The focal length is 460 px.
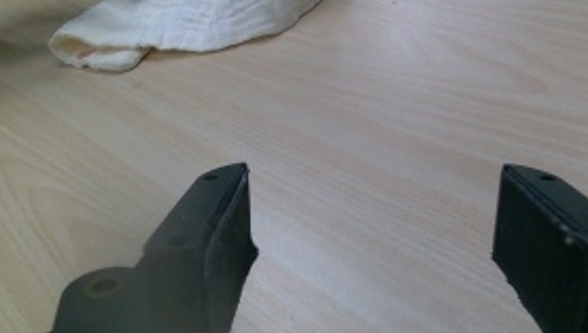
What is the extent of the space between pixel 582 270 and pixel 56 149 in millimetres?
257

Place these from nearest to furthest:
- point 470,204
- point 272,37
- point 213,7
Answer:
point 470,204 < point 272,37 < point 213,7

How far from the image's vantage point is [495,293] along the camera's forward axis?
0.144 m

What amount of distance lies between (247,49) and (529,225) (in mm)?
221

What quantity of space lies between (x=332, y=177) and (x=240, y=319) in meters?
0.068

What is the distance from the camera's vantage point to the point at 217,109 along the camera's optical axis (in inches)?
9.65

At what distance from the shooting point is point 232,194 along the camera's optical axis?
9.1 centimetres

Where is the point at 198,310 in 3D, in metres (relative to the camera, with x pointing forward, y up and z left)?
(0.071, -0.022, 0.014)

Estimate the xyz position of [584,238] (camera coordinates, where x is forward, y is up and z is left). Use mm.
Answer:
(68, -11, -45)

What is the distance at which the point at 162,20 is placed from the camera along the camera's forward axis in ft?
1.076

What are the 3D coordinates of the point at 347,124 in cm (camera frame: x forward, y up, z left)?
(21.3, 2.0, -2.5)

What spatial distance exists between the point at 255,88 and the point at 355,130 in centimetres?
6.8

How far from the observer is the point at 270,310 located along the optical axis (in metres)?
0.162

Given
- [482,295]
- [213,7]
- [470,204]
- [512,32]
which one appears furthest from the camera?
[213,7]

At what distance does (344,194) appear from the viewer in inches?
7.34

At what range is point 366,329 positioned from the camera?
14.8cm

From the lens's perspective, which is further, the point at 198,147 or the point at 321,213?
the point at 198,147

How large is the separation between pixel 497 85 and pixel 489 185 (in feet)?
0.193

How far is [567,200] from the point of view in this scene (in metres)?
0.079

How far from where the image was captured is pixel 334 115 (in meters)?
0.219

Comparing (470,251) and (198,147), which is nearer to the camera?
(470,251)

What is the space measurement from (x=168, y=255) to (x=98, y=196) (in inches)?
6.70

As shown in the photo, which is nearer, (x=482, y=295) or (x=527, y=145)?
(x=482, y=295)
